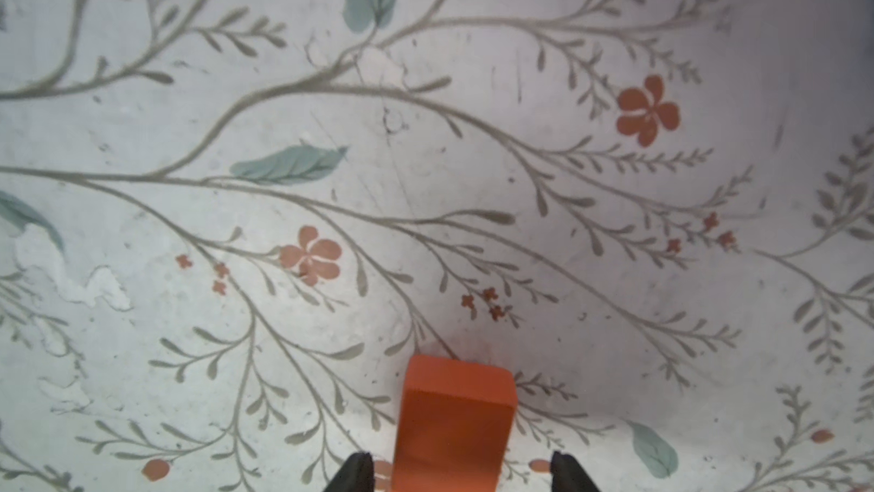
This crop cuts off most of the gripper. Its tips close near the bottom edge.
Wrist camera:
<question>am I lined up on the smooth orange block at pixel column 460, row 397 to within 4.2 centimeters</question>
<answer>yes</answer>
